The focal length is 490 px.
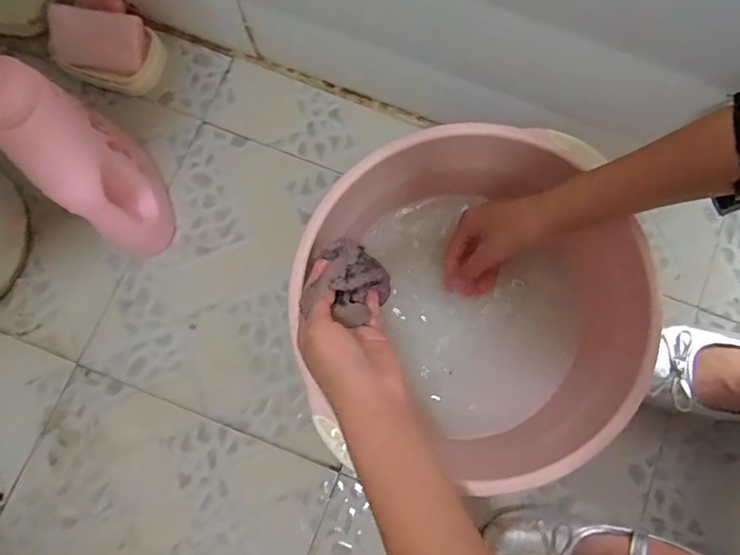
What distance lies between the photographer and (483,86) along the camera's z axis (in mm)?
466

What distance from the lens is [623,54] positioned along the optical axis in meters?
0.363

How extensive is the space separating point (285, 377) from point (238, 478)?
0.110 metres

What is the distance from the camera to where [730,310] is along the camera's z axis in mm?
514

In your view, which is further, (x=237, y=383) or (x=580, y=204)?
(x=237, y=383)

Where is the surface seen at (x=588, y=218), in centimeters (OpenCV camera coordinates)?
(17.5, -4.7, 38.2)

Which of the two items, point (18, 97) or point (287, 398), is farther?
point (287, 398)

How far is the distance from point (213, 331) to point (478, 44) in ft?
1.261

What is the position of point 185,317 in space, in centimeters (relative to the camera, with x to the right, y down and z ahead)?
(-19.7, 4.3, 53.5)

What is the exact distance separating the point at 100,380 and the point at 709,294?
66.2 cm

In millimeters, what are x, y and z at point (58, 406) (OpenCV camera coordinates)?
(-319, 132, 520)

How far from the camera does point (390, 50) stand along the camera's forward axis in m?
0.471

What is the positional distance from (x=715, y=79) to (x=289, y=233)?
41.0 cm

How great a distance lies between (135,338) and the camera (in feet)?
1.748

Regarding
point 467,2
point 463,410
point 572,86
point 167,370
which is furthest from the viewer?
point 167,370

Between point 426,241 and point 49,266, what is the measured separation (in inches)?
16.32

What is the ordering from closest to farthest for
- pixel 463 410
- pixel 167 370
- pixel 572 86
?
pixel 572 86, pixel 463 410, pixel 167 370

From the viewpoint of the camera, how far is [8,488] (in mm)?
505

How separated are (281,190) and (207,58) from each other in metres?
0.191

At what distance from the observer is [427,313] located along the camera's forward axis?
494 mm

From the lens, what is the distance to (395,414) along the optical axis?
0.322 meters

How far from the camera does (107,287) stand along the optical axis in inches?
21.44

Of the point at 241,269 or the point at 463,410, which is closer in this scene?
the point at 463,410
